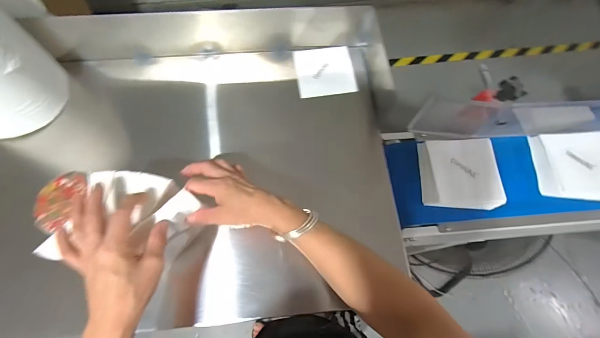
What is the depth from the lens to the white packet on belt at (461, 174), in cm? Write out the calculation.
Edge pixels: (419, 174), (499, 174)
Real size across the line of sight ≈ 14.0 cm
Size in the image = 499 - 419 = 80 px
Focal length ≈ 290 px
Depth = focal length · real size / size in the image = 290 · 14.0 / 80 = 50.8 cm
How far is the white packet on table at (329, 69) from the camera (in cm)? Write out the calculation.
Edge pixels: (296, 75), (353, 68)
Real size across the line of sight ≈ 11.7 cm
Size in the image = √((353 - 296)² + (75 - 68)²) = 57 px
Depth = focal length · real size / size in the image = 290 · 11.7 / 57 = 59.5 cm
